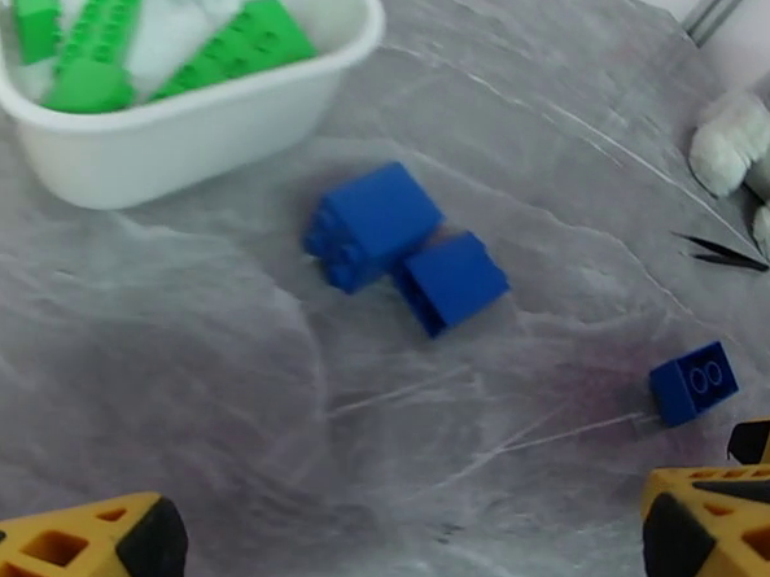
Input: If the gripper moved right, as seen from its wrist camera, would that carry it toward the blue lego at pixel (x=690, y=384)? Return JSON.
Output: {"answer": "yes"}
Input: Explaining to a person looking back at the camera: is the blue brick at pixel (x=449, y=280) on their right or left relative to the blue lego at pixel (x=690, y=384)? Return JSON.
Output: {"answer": "right"}
